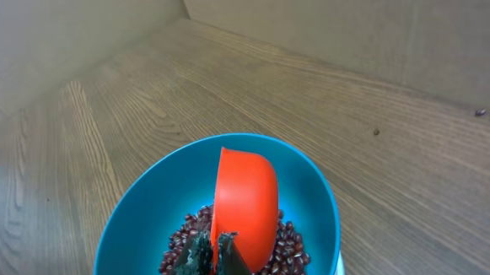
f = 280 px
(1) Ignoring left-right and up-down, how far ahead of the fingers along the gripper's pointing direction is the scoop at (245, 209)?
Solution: 0.9 inches
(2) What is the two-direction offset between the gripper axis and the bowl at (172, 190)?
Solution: Left 1.7 inches; down 2.7 inches
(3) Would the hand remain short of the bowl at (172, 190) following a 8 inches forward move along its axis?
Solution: No
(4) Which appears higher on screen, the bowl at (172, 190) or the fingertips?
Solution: The bowl at (172, 190)
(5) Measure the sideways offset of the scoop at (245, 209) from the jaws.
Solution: Right 0.5 inches
